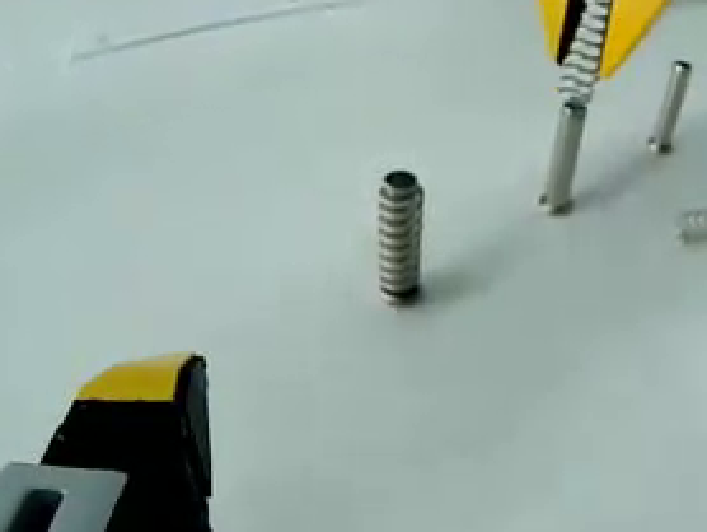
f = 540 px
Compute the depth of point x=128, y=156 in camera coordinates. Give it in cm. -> 30.4 centimetres
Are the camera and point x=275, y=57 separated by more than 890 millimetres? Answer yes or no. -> no
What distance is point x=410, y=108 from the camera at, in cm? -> 33.1 centimetres
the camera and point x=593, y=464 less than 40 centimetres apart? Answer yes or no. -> yes
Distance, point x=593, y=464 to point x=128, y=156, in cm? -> 28.6 centimetres
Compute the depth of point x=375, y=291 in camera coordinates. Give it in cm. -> 22.5 centimetres
